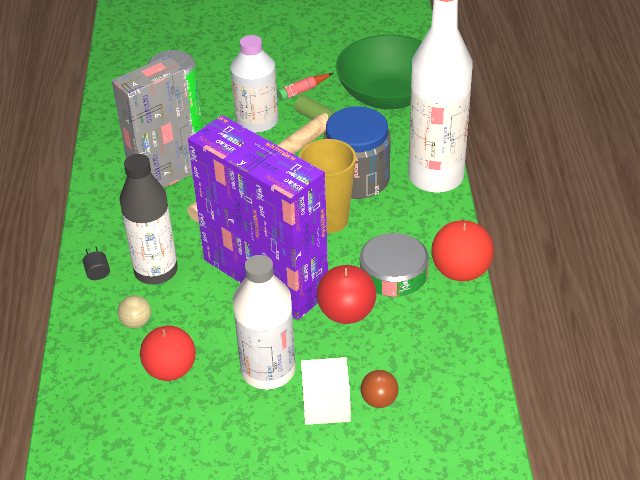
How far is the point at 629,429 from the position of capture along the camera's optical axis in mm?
2291

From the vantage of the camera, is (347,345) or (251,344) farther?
(347,345)

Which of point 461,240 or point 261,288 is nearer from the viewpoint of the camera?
point 261,288

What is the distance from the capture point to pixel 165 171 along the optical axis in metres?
1.586

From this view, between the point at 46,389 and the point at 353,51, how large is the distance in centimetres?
70.2

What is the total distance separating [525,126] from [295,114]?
1.376 meters

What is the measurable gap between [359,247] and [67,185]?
1.503m

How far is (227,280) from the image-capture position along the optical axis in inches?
58.06

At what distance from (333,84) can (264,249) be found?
0.458m

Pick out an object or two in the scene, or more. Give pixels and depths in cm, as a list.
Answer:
- cup (336,184): 146.2 cm
- ball (379,388): 129.7 cm

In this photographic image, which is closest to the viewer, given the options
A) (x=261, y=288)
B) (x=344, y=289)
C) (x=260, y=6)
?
(x=261, y=288)

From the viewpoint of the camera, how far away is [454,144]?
153.0 centimetres

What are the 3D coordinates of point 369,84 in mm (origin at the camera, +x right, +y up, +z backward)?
(74, 231, -1751)

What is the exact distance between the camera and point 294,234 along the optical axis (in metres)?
1.325

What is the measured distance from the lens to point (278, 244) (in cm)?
135.5

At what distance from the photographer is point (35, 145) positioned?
2.965 metres

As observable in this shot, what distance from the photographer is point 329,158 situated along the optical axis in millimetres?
1514

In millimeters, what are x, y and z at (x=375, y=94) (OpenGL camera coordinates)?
(82, 214, -1734)
